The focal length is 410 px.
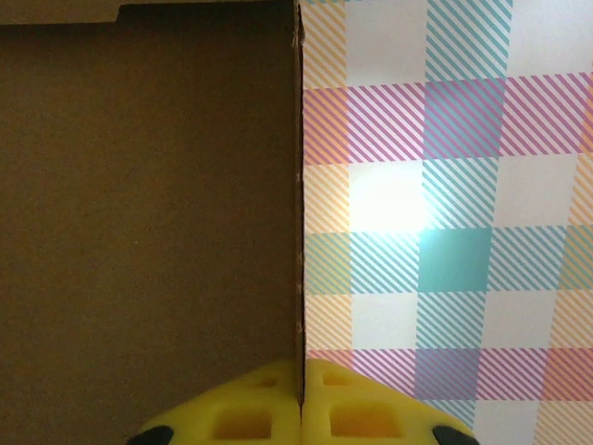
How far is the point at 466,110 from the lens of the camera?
46.9cm

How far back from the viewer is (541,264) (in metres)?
0.521

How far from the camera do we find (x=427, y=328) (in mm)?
561

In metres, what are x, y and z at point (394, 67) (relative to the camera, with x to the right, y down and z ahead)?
(0.110, -0.173, 0.460)

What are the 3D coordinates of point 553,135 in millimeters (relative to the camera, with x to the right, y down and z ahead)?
(296, -100, 471)

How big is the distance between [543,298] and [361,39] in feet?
1.318

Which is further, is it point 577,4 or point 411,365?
point 411,365

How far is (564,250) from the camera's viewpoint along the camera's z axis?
0.512 m

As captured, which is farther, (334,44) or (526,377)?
(526,377)

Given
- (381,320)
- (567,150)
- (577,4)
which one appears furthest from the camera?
(381,320)

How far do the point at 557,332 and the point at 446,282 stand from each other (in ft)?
0.556

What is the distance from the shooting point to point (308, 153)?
49.5 centimetres

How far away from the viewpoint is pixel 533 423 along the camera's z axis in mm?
599

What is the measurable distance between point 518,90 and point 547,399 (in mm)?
431

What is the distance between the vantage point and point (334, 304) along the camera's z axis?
1.828ft

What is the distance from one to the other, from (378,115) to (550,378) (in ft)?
1.441

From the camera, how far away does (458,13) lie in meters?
0.440

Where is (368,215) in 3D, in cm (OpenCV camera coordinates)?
(9.0, -0.9, 51.5)

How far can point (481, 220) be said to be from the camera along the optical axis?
0.508m

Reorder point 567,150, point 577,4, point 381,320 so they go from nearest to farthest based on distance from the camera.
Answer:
point 577,4 < point 567,150 < point 381,320

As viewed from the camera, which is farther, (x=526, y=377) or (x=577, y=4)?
(x=526, y=377)

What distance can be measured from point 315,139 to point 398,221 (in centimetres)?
14.6

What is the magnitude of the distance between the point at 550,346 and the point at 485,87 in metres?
0.358
